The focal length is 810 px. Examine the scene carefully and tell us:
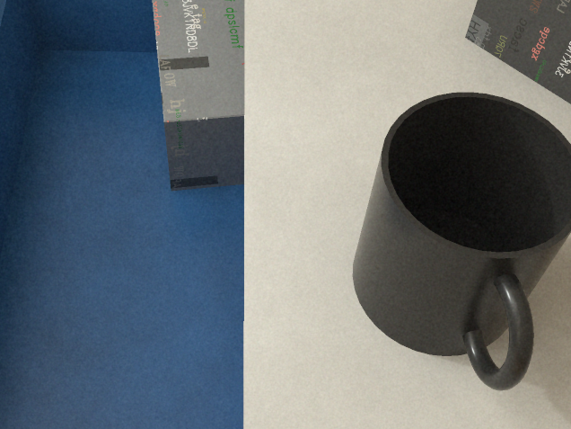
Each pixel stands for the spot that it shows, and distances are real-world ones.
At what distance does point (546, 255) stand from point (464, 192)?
102 mm

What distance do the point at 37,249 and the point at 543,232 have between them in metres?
0.354

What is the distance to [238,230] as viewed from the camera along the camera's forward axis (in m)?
0.594

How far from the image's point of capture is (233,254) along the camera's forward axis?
583 mm

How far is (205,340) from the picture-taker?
0.544 metres

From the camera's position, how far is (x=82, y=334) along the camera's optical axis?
1.777 feet

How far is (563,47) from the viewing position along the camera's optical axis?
19.18 inches

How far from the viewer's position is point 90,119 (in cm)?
64.4

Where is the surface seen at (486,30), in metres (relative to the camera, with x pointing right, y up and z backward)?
(0.129, 0.119, -0.521)

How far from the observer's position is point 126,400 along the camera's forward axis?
1.700 ft

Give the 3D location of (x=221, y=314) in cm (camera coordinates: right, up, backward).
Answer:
(-4.4, -6.9, -55.6)

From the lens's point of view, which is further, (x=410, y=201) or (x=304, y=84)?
(x=304, y=84)

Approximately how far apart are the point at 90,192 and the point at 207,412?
19.4 cm

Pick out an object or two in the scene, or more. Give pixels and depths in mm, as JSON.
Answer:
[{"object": "box", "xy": [202, 89], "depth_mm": 560}, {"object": "mug", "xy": [470, 200], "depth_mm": 440}]

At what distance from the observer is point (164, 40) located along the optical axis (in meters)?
0.584

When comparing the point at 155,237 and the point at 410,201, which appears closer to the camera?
the point at 410,201

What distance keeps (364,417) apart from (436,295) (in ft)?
0.243

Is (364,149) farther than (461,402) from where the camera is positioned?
Yes
